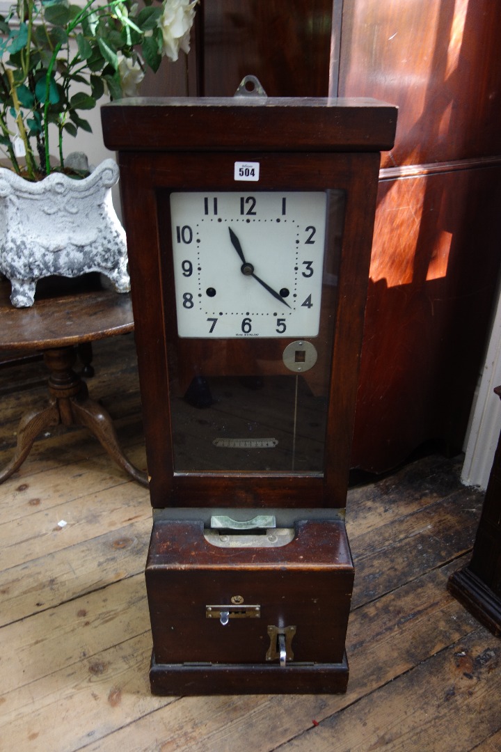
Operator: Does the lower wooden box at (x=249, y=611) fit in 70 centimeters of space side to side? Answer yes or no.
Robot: yes
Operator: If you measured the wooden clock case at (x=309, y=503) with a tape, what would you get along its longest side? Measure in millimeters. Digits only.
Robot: 891
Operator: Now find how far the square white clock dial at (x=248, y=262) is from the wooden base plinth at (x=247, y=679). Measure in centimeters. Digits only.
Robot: 68.8
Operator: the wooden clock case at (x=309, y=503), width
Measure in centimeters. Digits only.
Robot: 32.0
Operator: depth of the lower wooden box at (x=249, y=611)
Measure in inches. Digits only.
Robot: 54.2
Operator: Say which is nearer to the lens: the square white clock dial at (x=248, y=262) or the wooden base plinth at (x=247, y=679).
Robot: square white clock dial
